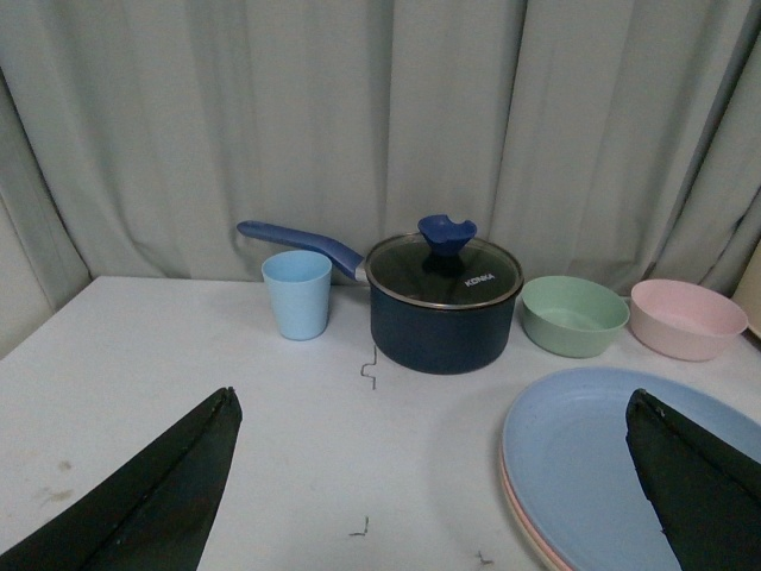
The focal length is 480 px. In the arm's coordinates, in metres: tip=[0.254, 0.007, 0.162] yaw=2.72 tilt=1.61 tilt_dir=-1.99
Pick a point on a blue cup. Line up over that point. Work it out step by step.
Blue cup: pixel (296, 293)
Spot straight below the gripper: below the picture
Gap right in the picture ≈ -0.088 m
Gap up in the picture ≈ 0.365 m
Picture right, in the arm's axes = (cos(yaw), sin(yaw)) = (cos(2.72), sin(2.72)) = (-0.912, 0.409)
Picture up, in the arm's axes = (-sin(yaw), cos(yaw)) = (-0.409, -0.912)
Move = gap right · picture right + gap up · picture up = -0.088 · (-0.912, 0.409) + 0.365 · (-0.409, -0.912) = (-0.069, -0.369) m
New position = tip + move = (0.254, 0.007) + (-0.069, -0.369) = (0.185, -0.362) m
Length of the move = √((-0.069)² + (-0.369)²) = 0.375 m
Lined up already (within 0.02 m)? 0.375 ≥ 0.02, so no
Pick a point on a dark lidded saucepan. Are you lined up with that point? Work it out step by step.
Dark lidded saucepan: pixel (442, 303)
Spot straight below the gripper: below the picture
Gap right in the picture ≈ 0.058 m
Gap up in the picture ≈ 0.314 m
Picture right, in the arm's axes = (cos(yaw), sin(yaw)) = (cos(2.72), sin(2.72)) = (-0.912, 0.409)
Picture up, in the arm's axes = (-sin(yaw), cos(yaw)) = (-0.409, -0.912)
Move = gap right · picture right + gap up · picture up = 0.058 · (-0.912, 0.409) + 0.314 · (-0.409, -0.912) = (-0.181, -0.263) m
New position = tip + move = (0.254, 0.007) + (-0.181, -0.263) = (0.073, -0.256) m
Length of the move = √((-0.181)² + (-0.263)²) = 0.319 m
Lined up (within 0.02 m)? 0.319 ≥ 0.02, so no
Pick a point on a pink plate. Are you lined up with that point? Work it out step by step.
Pink plate: pixel (513, 507)
Spot straight below the gripper: below the picture
Gap right in the picture ≈ 0.099 m
Gap up in the picture ≈ 0.154 m
Picture right, in the arm's axes = (cos(yaw), sin(yaw)) = (cos(2.72), sin(2.72)) = (-0.912, 0.409)
Picture up, in the arm's axes = (-sin(yaw), cos(yaw)) = (-0.409, -0.912)
Move = gap right · picture right + gap up · picture up = 0.099 · (-0.912, 0.409) + 0.154 · (-0.409, -0.912) = (-0.153, -0.100) m
New position = tip + move = (0.254, 0.007) + (-0.153, -0.100) = (0.101, -0.093) m
Length of the move = √((-0.153)² + (-0.100)²) = 0.183 m
Lined up (within 0.02 m)? 0.183 ≥ 0.02, so no
